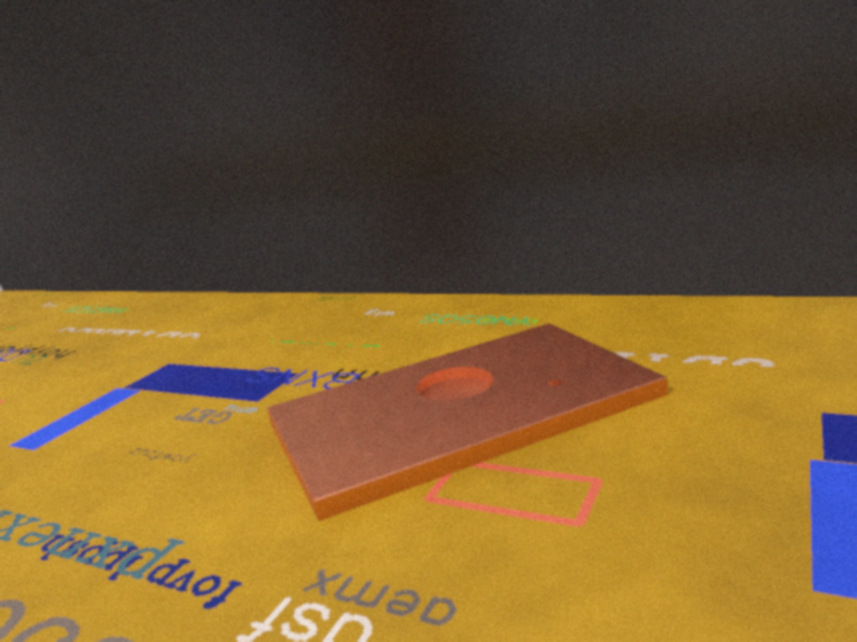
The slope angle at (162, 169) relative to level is 90 degrees.
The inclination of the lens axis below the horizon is 19 degrees.
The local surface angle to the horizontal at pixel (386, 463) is 0 degrees.
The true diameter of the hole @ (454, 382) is 0.03 meters.
